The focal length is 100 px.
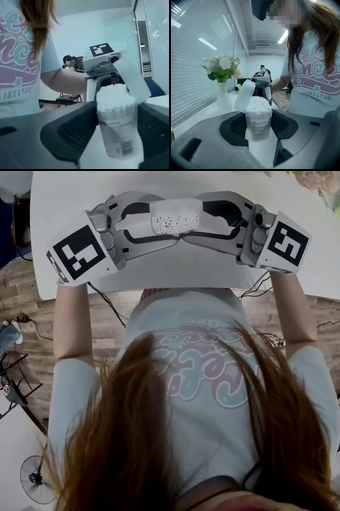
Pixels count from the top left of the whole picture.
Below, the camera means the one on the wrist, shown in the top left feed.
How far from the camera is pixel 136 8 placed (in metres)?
1.462

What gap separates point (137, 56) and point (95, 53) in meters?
2.053

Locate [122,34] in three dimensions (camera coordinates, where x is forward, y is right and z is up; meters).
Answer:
(1.884, 0.818, 1.119)

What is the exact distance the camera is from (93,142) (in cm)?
24.9

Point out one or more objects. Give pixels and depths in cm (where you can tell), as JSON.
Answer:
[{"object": "container", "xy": [117, 127], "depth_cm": 9.9}, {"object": "lid", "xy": [132, 78]}]

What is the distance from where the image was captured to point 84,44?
230.9 centimetres

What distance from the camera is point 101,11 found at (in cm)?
199.1

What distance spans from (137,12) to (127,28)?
19.34 inches

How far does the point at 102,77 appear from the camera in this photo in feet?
0.610

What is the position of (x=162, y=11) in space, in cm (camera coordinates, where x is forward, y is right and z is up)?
(52.5, 68.5, 65.1)

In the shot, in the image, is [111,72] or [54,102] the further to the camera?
[54,102]

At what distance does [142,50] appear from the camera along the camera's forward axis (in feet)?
5.830

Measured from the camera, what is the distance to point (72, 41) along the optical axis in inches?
95.99

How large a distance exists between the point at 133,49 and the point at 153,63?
990mm

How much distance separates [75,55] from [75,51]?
8.4 cm

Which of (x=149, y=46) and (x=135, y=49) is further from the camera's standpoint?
(x=135, y=49)

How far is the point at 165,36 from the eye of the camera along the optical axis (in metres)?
0.598

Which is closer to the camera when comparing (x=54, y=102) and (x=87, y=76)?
(x=87, y=76)
